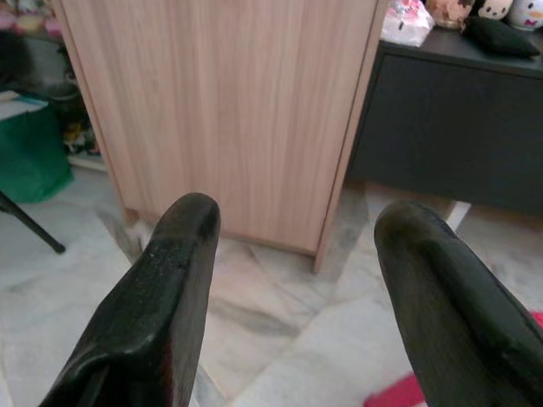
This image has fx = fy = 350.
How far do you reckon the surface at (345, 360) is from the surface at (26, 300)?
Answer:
76.4 cm.
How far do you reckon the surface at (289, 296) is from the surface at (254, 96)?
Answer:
50.4 cm.
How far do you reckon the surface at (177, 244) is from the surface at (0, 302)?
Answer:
100.6 cm.
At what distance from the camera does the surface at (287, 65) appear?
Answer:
59.2 cm.
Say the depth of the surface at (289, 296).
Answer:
89.4 cm.
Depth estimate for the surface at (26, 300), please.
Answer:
84.1 cm.
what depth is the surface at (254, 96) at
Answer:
64.6 cm.
